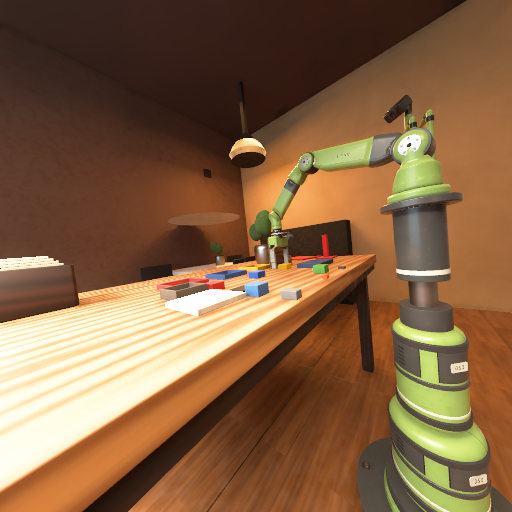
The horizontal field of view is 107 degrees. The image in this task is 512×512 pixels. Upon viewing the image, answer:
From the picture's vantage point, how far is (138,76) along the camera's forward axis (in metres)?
2.156

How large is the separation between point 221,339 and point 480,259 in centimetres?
278.1

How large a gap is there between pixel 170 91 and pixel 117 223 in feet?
5.931

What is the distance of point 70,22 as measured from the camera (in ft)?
5.308

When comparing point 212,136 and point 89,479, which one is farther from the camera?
point 212,136

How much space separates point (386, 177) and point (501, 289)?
5.107 feet

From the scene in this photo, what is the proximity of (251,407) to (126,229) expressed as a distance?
2194 mm

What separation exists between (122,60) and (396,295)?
13.242 feet

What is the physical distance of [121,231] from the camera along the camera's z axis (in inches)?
84.62

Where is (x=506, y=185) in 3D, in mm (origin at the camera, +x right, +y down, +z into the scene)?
(2288, -644, 1723)

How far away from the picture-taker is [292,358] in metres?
1.429

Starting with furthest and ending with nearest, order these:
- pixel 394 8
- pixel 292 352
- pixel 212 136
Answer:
pixel 212 136, pixel 394 8, pixel 292 352

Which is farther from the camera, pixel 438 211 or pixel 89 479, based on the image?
pixel 438 211

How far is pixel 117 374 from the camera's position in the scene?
20.5cm

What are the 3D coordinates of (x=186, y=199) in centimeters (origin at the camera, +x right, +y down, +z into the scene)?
(-103.0, -83.7, 279.6)

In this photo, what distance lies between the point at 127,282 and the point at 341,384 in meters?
2.290

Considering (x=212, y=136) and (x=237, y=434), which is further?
(x=212, y=136)

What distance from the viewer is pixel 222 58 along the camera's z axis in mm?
2055

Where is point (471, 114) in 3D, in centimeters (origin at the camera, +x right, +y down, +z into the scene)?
(206.9, -135.9, 181.1)

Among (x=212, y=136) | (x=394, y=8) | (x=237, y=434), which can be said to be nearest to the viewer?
(x=237, y=434)

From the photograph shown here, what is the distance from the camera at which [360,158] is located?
1.925ft

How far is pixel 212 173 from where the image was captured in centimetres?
319.3

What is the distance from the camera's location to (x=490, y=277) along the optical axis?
1.838 m
